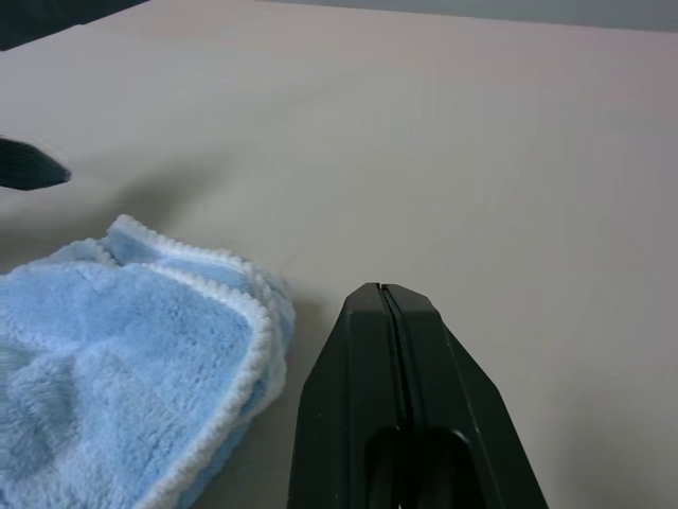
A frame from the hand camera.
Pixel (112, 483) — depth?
0.111 metres
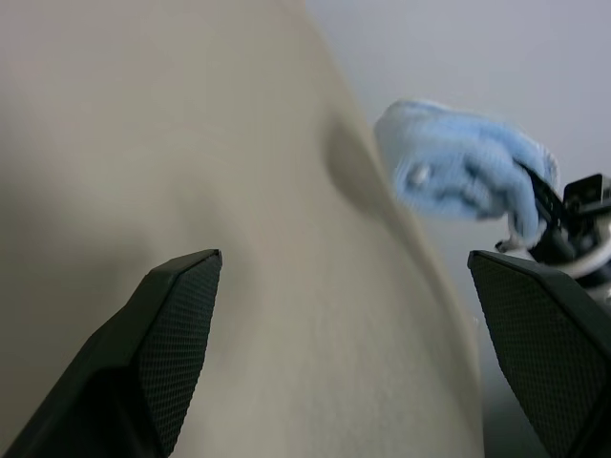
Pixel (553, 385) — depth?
0.069 metres
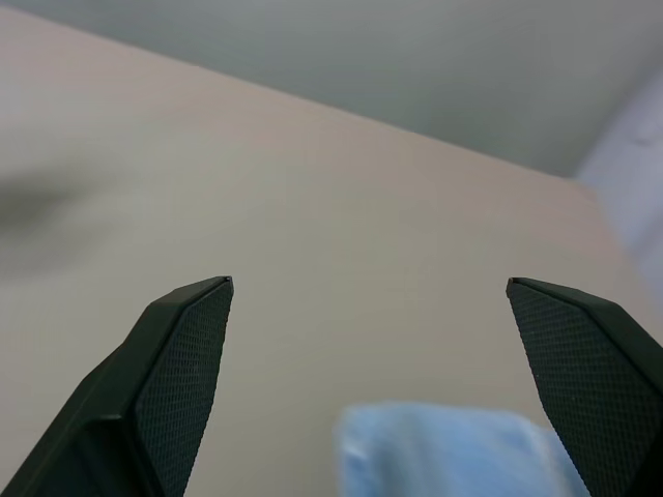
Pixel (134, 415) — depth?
0.057 metres
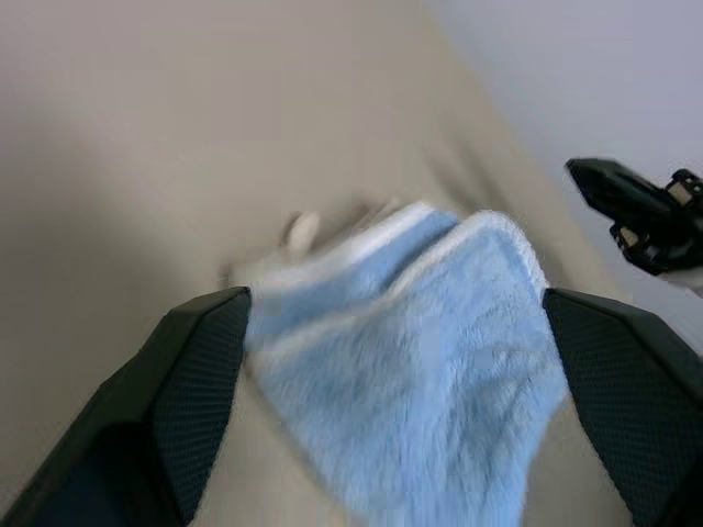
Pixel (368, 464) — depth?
0.139 metres
